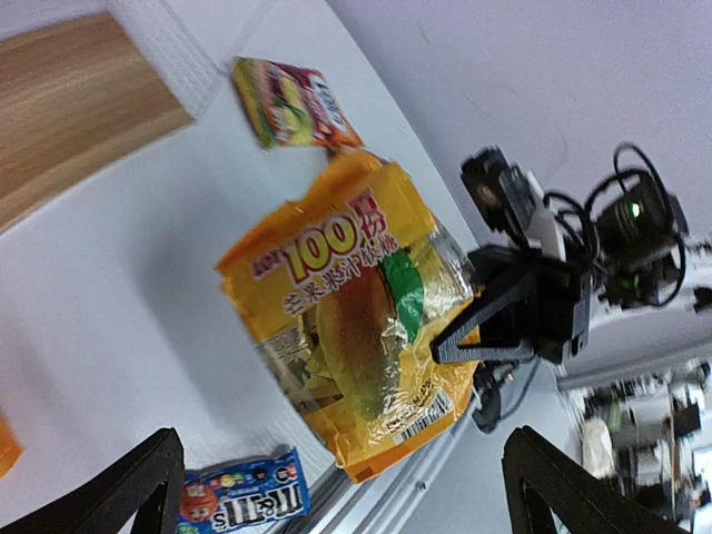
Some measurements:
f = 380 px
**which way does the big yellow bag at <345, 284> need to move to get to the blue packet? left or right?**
left

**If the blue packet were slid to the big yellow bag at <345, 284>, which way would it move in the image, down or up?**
up

